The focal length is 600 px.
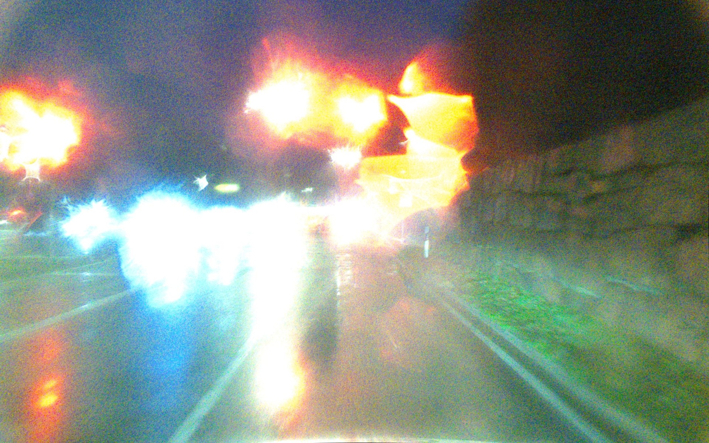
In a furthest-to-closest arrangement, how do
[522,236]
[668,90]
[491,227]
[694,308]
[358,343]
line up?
[668,90], [491,227], [522,236], [358,343], [694,308]

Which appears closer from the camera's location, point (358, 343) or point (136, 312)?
point (358, 343)

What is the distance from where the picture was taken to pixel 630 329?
660 centimetres

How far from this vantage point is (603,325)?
7247mm

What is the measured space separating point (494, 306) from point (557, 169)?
234 centimetres

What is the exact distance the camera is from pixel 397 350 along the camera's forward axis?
685 centimetres

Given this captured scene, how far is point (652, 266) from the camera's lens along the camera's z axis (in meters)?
6.40

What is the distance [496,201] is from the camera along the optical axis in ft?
44.0

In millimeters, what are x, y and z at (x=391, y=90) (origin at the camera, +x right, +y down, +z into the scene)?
(1482, -5747, 28354)

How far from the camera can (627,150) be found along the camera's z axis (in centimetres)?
720

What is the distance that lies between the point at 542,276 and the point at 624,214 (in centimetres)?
283

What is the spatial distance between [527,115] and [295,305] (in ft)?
59.4

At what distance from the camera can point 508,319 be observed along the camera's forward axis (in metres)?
8.19

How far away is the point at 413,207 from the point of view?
28.7 metres

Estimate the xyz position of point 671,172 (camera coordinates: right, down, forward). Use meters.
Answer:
(3.23, -0.45, 6.19)

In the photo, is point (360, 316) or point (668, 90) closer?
point (360, 316)

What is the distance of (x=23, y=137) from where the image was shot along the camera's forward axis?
4454cm

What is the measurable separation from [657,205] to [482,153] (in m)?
26.6

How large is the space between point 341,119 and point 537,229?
19.0 metres

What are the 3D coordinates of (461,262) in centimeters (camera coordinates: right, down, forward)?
(275, 114, 1616)

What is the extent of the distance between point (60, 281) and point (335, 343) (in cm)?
775

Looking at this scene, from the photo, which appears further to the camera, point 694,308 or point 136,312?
point 136,312

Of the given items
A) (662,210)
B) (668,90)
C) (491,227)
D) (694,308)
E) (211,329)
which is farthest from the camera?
(668,90)
